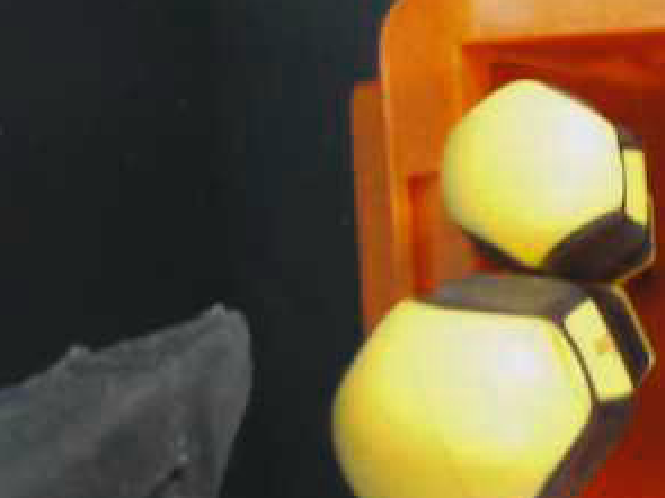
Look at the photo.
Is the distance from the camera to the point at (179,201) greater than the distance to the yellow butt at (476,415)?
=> Yes
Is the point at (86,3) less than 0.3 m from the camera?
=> No
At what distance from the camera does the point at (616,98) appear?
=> 30.6 cm
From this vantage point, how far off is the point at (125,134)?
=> 39.7 cm
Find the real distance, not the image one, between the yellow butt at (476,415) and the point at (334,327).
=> 32.2 cm
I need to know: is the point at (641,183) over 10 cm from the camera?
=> Yes
